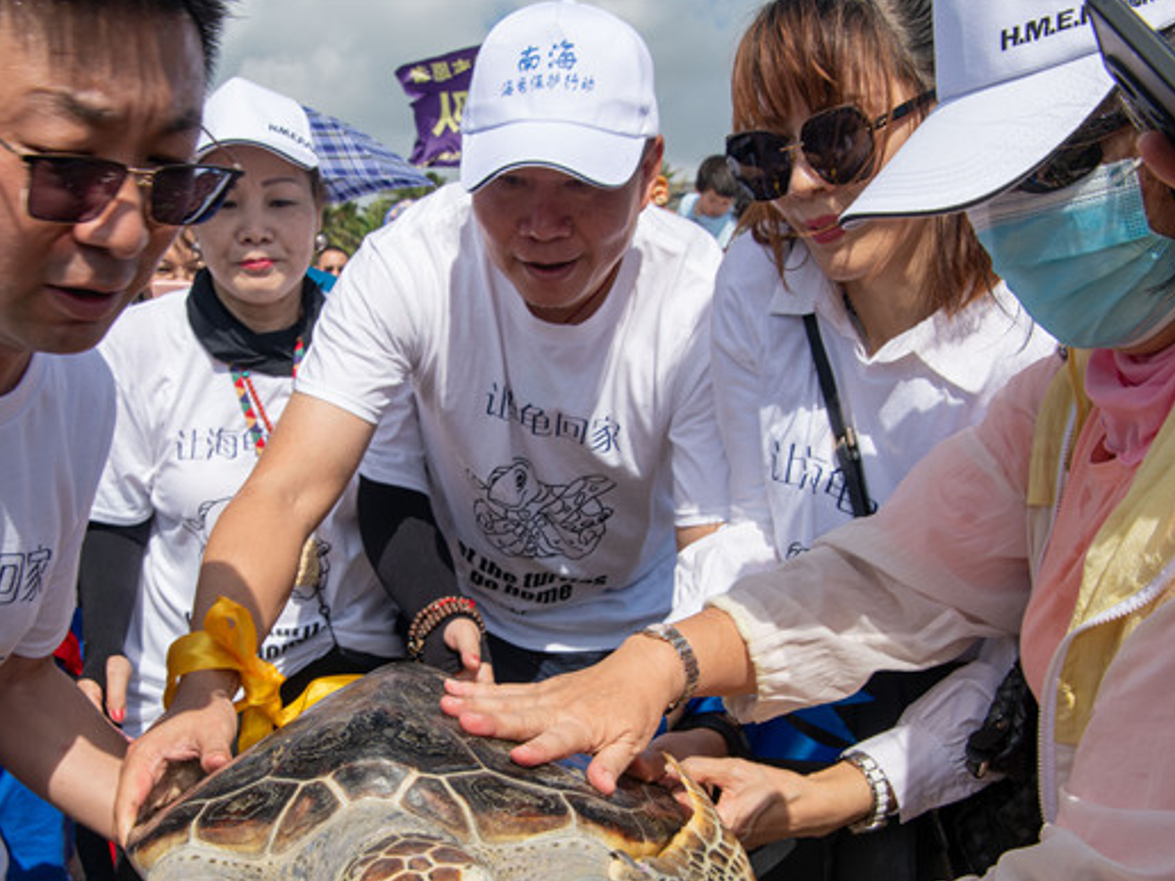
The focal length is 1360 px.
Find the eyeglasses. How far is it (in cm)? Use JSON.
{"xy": [101, 176], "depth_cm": 74.7}
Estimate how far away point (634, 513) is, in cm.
134.6
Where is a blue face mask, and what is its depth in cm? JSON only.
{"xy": [1089, 260], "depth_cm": 76.8}
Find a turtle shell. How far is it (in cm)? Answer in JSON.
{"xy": [397, 772], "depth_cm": 96.8}
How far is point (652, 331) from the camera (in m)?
1.278
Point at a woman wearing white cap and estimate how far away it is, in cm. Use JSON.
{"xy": [208, 451], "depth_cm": 148.0}
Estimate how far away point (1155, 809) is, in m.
0.685
